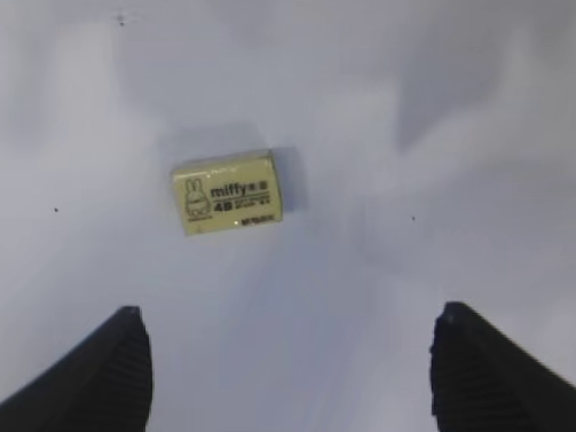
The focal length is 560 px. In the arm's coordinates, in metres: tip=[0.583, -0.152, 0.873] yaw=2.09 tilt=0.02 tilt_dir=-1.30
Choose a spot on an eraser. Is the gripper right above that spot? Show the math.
Eraser: at (228, 193)
Where the gripper would land: (289, 189)
Gap right in the picture ≈ -0.019 m
Gap up in the picture ≈ 0.003 m
Picture right, in the arm's axes = (cos(yaw), sin(yaw)) = (cos(2.09), sin(2.09)) = (-0.496, 0.868)
Picture up, in the arm's axes = (-sin(yaw), cos(yaw)) = (-0.868, -0.496)
Move = gap right * picture right + gap up * picture up = -0.019 * (-0.496, 0.868) + 0.003 * (-0.868, -0.496) = (0.007, -0.018) m
New position = tip + move = (0.583, -0.152) + (0.007, -0.018) = (0.590, -0.170) m
Distance to move = sqrt(0.007^2 + (-0.018)^2) = 0.019 m
Lined up (within 0.02 m)? 0.019 < 0.02, so yes
